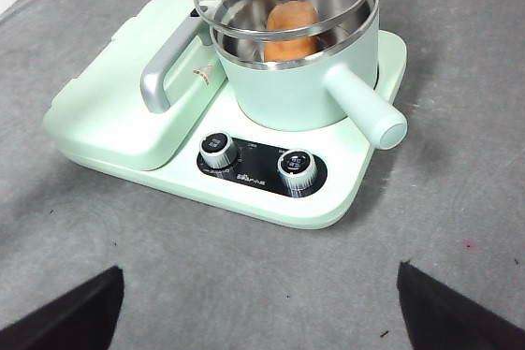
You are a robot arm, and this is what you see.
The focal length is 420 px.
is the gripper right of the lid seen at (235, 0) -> yes
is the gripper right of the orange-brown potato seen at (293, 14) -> no
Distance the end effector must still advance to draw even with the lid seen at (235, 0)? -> approx. 31.3 centimetres
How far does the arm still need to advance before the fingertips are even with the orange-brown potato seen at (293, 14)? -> approx. 30.1 centimetres
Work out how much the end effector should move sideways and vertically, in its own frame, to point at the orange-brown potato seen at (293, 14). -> right: 2.9 centimetres, up: 7.1 centimetres
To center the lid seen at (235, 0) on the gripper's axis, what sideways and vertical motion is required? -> left: 2.3 centimetres, up: 8.3 centimetres
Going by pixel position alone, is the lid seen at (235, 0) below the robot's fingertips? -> no
